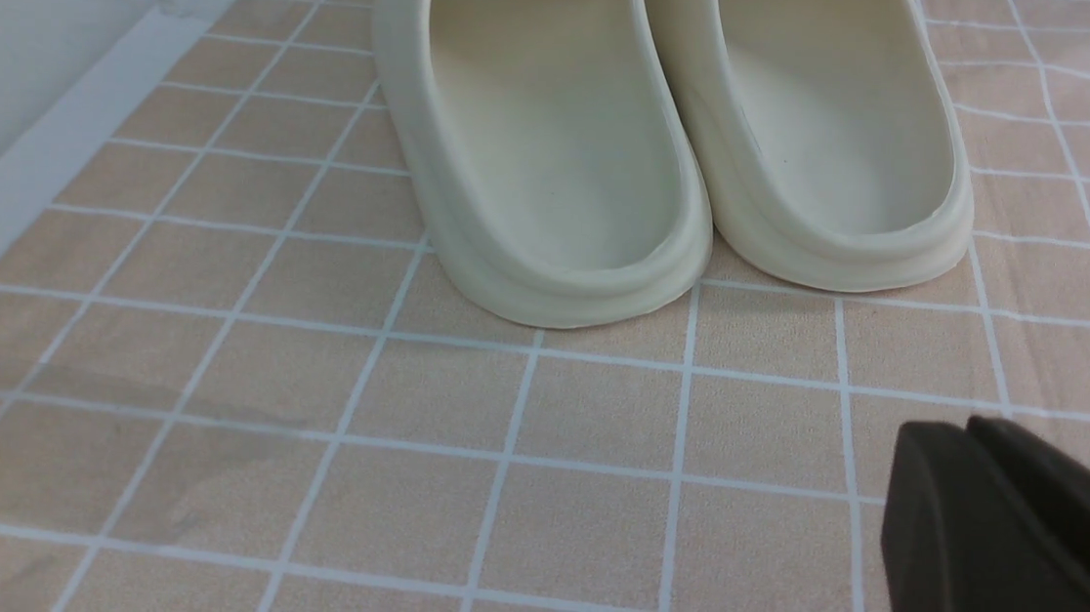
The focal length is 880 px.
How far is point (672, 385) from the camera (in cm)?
26.9
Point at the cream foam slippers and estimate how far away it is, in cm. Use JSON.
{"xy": [665, 108], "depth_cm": 30.7}
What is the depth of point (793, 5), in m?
0.397
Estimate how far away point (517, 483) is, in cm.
24.3
